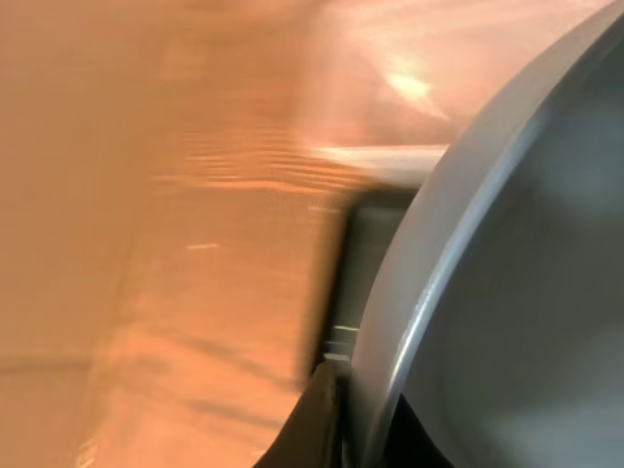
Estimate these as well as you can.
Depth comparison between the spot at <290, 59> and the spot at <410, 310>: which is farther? The spot at <290, 59> is deeper.
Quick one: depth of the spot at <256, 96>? It's 21.6 in away.
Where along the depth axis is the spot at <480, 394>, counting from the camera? Estimated at 4.5 in.
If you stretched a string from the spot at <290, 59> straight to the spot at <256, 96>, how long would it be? About 2.5 in apart.
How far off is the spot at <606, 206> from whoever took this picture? Roughly 4.4 in from the viewpoint.
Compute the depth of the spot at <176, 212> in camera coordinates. Approximately 21.7 in.
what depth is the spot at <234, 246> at The camera is 20.1 in from the spot at <234, 246>.
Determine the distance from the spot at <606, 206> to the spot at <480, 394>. The distance is about 2.5 in.
